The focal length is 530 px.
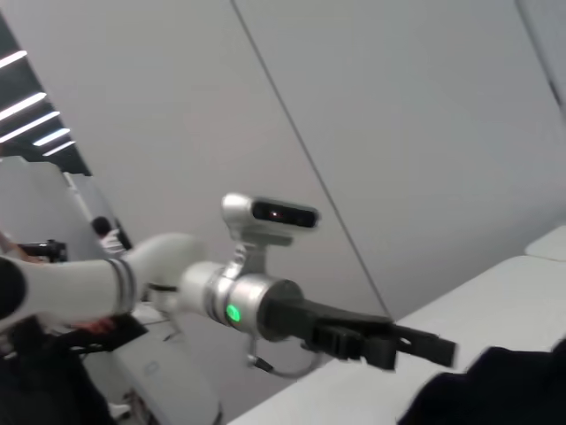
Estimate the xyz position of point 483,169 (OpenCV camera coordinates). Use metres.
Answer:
(0.321, -0.073, 0.887)

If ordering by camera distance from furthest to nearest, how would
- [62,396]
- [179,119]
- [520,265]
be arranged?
[62,396] > [179,119] > [520,265]

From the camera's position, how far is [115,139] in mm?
898

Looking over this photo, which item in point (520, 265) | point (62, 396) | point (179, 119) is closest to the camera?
point (520, 265)

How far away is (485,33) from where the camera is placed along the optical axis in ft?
2.777

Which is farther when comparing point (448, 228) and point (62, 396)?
point (62, 396)

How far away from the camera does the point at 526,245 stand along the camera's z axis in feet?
2.978

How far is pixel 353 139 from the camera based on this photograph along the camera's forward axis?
2.894ft

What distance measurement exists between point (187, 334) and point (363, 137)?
0.474 meters

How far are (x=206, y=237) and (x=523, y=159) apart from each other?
1.782 ft

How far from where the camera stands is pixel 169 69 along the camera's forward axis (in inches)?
34.25

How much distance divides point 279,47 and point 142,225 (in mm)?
378

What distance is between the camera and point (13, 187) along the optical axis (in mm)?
3135

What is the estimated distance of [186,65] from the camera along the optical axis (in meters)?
0.867

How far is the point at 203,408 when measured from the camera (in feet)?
5.753

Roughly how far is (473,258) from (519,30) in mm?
374

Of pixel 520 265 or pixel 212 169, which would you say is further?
pixel 212 169

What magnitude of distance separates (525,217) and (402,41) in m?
0.355

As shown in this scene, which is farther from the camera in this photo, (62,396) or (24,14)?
(62,396)

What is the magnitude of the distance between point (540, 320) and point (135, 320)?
1.331 m

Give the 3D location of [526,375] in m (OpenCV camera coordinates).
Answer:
(0.233, 0.158, 0.528)

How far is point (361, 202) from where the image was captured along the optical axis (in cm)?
90.7

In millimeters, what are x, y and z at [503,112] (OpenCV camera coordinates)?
(346, -164, 869)
